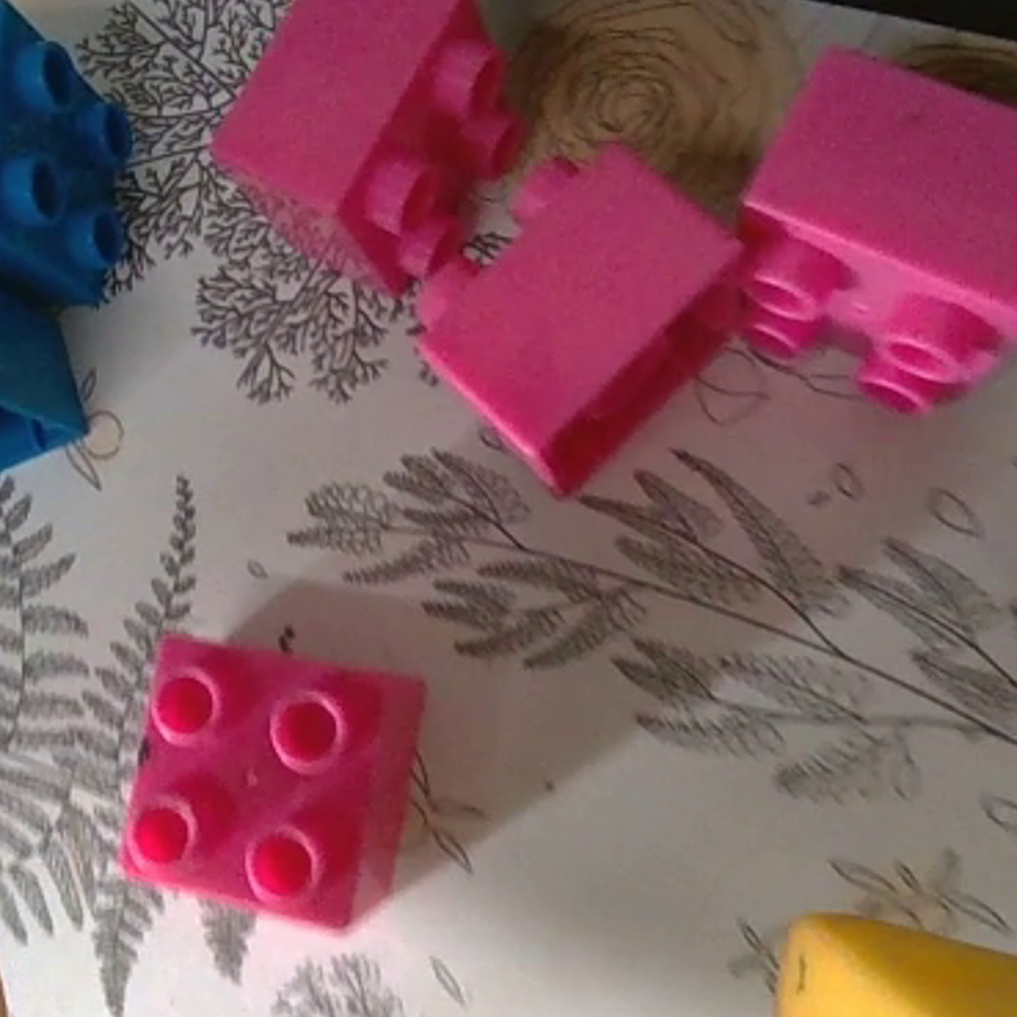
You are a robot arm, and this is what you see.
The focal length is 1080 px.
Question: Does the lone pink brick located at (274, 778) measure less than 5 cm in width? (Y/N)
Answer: Y

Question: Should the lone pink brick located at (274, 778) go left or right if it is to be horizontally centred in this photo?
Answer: right

